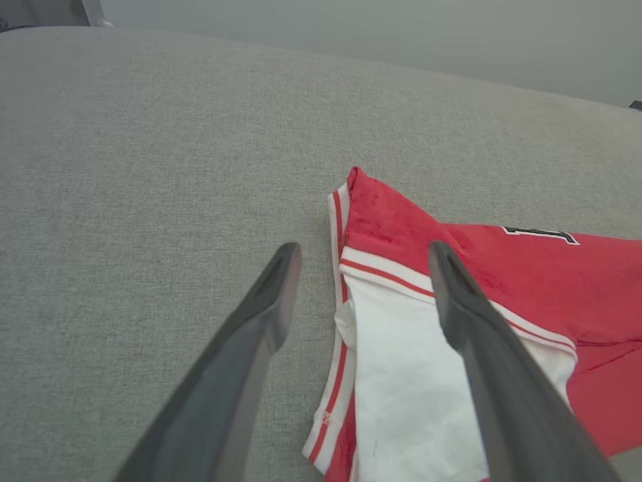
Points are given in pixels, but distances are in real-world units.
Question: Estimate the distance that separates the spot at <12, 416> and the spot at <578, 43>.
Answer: approx 0.919 meters

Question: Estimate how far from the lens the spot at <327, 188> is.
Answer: Estimated at 0.258 meters.

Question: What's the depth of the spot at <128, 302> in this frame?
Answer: I'd estimate 0.198 meters.

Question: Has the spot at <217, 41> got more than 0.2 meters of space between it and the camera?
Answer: Yes.

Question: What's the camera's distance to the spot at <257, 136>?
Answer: It's roughly 0.280 meters from the lens.

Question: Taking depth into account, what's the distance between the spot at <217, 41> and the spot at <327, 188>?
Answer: That's roughly 0.254 meters.

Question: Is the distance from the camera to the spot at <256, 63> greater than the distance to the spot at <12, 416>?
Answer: Yes.

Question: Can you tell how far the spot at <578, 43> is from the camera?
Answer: Somewhere near 0.577 meters.

